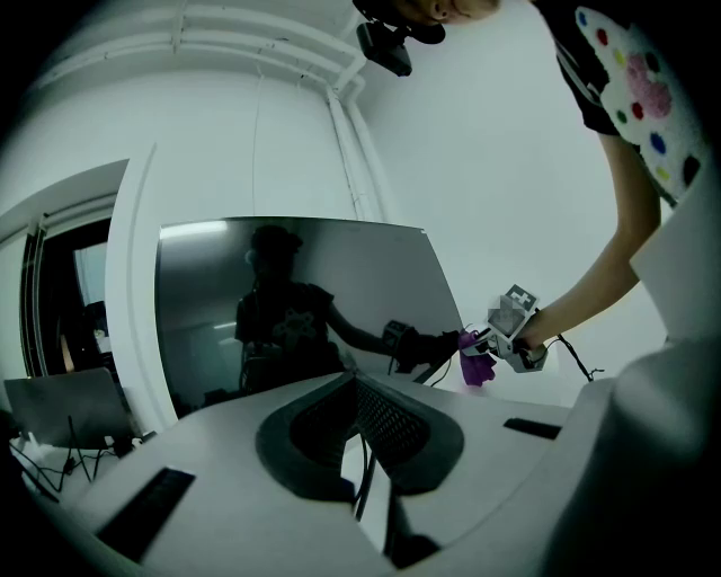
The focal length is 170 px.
What's the depth to the point at (236, 239)? Round it.
=> Maybe 21 centimetres.
From this vantage point, how far off is the point at (251, 278)? Round it.
=> 21 centimetres.
Compute the depth of the point at (363, 402) in camera coordinates. Round it.
=> Close to 9 centimetres.
How far apart, point to point, are the point at (236, 239) and the point at (223, 372)? Round it.
=> Around 18 centimetres.
Using depth, how far is the point at (322, 282) from the point at (251, 278)? Round it.
=> Somewhere around 11 centimetres.
What is the Euclidean distance between the point at (363, 402) and the point at (278, 202)? Round it.
=> roughly 78 centimetres
Please tell me the depth of the point at (223, 372) as seen from the camera. Round it.
=> 16 centimetres.
